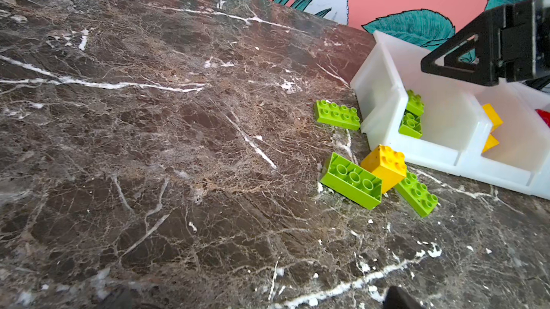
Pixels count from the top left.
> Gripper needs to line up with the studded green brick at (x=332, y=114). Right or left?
right
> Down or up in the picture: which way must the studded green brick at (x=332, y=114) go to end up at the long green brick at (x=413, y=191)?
down
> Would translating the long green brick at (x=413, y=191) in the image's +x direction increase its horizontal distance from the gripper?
yes
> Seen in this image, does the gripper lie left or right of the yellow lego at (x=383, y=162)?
left
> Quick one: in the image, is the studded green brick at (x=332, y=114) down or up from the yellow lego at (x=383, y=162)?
up
